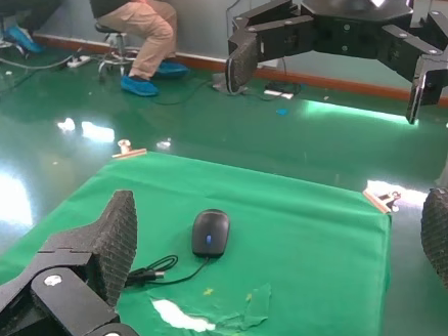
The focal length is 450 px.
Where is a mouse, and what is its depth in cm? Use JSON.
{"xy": [211, 233], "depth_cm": 73.3}
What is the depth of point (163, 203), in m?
0.843
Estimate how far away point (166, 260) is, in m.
0.714
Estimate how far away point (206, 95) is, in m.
3.285
